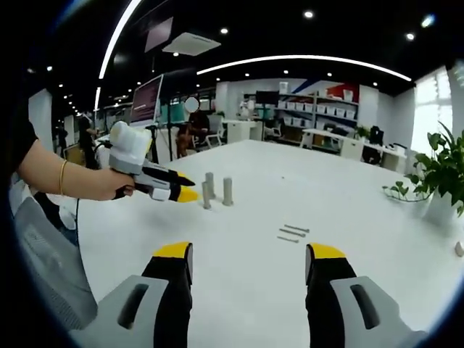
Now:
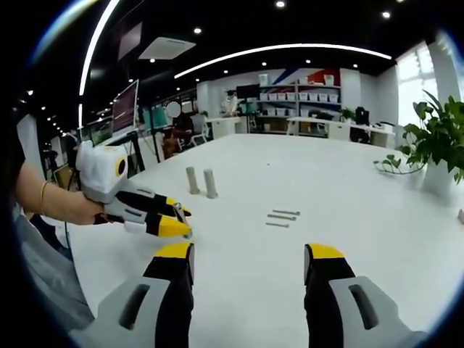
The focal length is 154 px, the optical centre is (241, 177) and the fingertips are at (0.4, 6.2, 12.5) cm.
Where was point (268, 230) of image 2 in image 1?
[277, 243]
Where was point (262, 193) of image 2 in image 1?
[275, 206]
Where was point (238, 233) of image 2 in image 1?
[250, 243]
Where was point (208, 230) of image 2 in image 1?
[222, 236]
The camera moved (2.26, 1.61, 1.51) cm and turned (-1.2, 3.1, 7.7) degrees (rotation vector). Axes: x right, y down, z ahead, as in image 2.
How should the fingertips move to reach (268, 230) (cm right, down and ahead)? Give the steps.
Same point in image 1: (277, 243)
Lens distortion: small
Corrected for the turn = (277, 243) rotated by (1.2, -3.1, -7.7) degrees = (276, 234)
Parallax in x = 276 - 268 = 8 px, too small to triangulate
Estimated depth ≈ 23.9 cm
Right of the camera ≈ 4.3 cm
Down from the camera ≈ 8.7 cm
From the fingertips = (right, down, depth) - fingertips = (4.3, 8.7, 23.9) - (0.4, 6.2, 12.5) = (3.9, 2.5, 11.4) cm
Between the fingers? no
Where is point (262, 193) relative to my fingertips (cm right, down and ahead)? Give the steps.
Same point in image 1: (275, 206)
Lens distortion: small
Corrected for the turn = (275, 206) rotated by (1.2, -3.1, -7.7) degrees = (270, 198)
Parallax in x = 270 - 262 = 8 px, too small to triangulate
Estimated depth ≈ 34.8 cm
Right of the camera = (x - centre x) * depth / focal length = (262 - 241) * 34.8 / 154 = 4.7 cm
Down from the camera = (y - centre y) * depth / focal length = (193 - 177) * 34.8 / 154 = 3.6 cm
From the fingertips = (right, down, depth) - fingertips = (4.7, 3.6, 34.8) - (0.4, 6.2, 12.5) = (4.3, -2.6, 22.3) cm
Between the fingers? no
